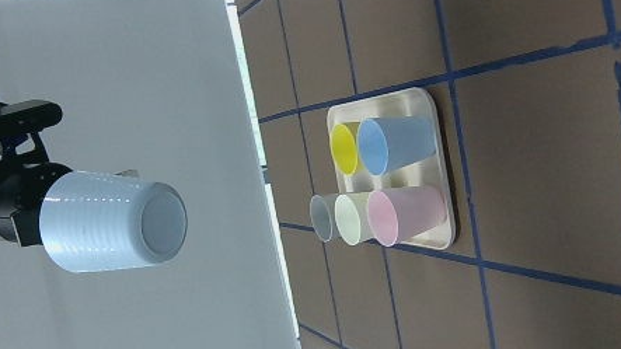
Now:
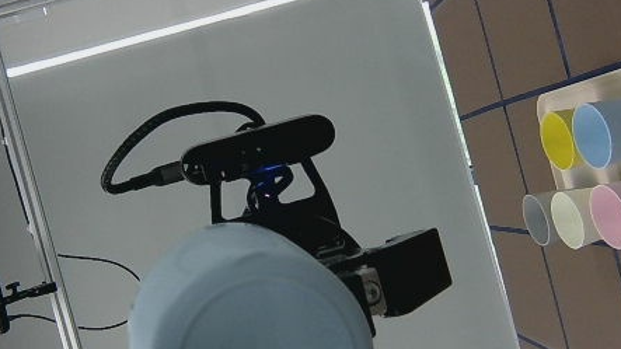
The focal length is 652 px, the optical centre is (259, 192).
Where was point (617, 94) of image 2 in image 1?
[394, 113]
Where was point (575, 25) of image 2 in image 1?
[364, 49]
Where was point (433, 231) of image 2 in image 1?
moved
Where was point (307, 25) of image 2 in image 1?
[114, 12]
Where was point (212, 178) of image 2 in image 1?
moved
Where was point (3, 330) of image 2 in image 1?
out of view
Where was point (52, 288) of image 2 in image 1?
out of view
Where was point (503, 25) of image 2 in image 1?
[304, 40]
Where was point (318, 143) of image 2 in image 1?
moved
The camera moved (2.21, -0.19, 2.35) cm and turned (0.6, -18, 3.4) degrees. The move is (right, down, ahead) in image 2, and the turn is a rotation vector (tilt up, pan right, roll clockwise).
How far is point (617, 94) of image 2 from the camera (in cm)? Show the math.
Same point in image 1: (394, 113)
Lens distortion: small
Without the rotation = (394, 113) rotated by (-0.6, 18, -3.4) degrees = (625, 95)
Shift in x = 625 − 617 = 8 px, too small to triangulate
Estimated depth ≈ 80.4 cm
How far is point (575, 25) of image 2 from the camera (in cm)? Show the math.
Same point in image 1: (364, 49)
Lens distortion: small
Without the rotation = (364, 49) rotated by (-0.6, 18, -3.4) degrees = (583, 28)
Shift in x = 583 − 575 = 8 px, too small to triangulate
Estimated depth ≈ 86.1 cm
